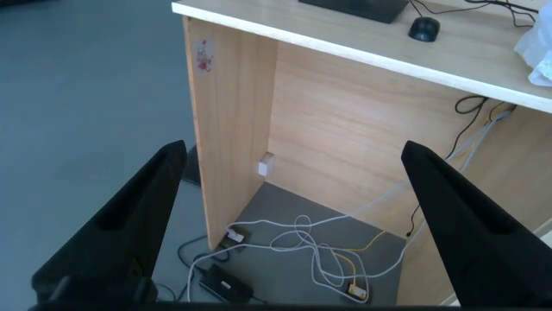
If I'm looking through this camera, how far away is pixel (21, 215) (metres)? 1.24 metres
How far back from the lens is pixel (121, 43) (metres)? 2.35 metres
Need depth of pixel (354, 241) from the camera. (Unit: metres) 1.29 metres
